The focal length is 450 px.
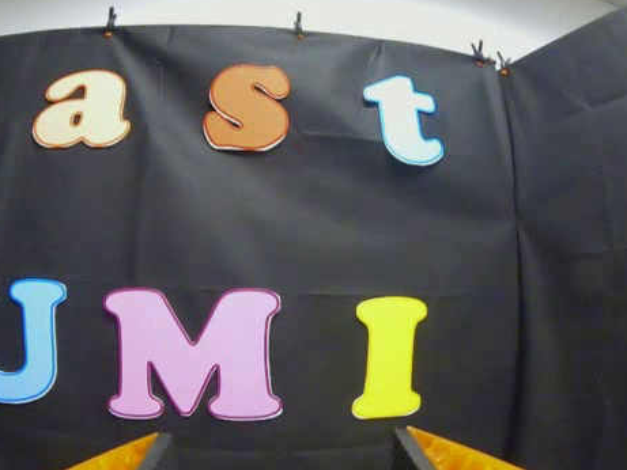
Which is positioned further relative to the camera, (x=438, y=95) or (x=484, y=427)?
(x=438, y=95)

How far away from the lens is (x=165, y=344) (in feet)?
2.791

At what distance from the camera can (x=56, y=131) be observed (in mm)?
891

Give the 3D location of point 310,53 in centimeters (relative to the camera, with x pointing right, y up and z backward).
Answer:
(0.1, 56.8, -111.5)

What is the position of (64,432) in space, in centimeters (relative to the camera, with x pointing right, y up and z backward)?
(-54.2, -50.0, -76.0)

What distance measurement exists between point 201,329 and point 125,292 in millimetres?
187

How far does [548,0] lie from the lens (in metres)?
1.750

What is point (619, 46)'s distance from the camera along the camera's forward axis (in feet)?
2.712

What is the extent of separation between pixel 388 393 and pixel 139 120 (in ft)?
3.049

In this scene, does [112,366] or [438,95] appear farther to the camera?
[438,95]

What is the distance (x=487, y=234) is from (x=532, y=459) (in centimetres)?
67.5

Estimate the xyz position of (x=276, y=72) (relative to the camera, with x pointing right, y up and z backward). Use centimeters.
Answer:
(-9.0, 48.5, -107.7)

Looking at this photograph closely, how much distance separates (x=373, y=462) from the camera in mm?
861

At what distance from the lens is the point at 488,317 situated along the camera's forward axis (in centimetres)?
100.2

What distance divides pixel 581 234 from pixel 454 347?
0.438 metres

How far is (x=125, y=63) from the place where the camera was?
99.3 centimetres

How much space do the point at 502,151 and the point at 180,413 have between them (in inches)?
43.62

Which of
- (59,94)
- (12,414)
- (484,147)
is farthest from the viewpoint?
(484,147)

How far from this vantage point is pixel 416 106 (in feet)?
3.648

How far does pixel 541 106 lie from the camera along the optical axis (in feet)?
3.497

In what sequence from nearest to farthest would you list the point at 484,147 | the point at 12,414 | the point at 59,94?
the point at 12,414 < the point at 59,94 < the point at 484,147

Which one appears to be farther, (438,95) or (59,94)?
(438,95)

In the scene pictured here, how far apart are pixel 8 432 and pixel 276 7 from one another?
1655mm
